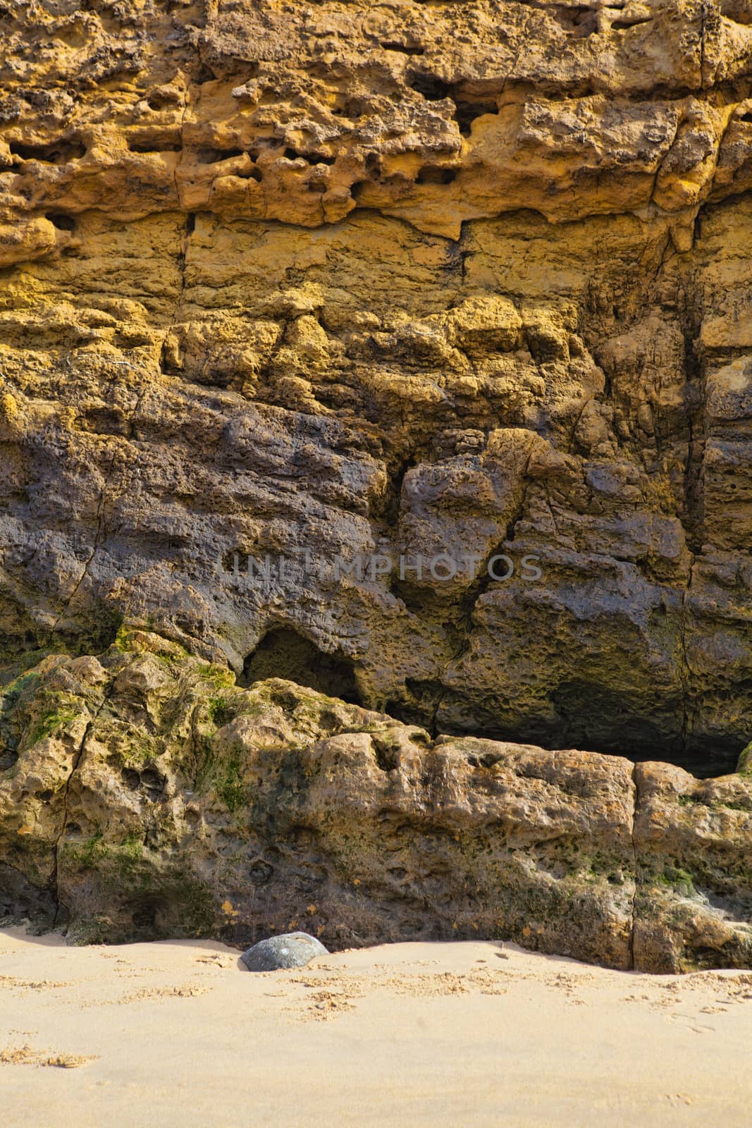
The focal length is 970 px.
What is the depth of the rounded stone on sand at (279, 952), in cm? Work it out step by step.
Edges: (241, 961), (322, 944)
Real size ≈ 36.6 cm
Size in pixels = √((322 - 241)² + (961 - 944)²) = 83 px
Depth = focal length × real size / size in pixels = 970 × 36.6 / 83 = 427.7 cm
